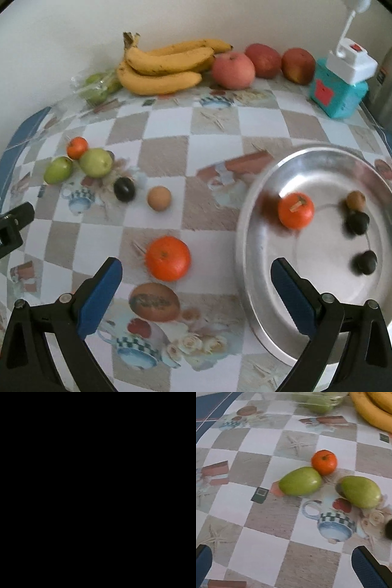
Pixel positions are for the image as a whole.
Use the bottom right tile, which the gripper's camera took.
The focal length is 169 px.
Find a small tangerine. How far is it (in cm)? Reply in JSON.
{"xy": [323, 462], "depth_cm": 22.3}
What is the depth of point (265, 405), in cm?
36.4
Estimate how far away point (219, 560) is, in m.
0.210
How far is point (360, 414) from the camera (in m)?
0.299
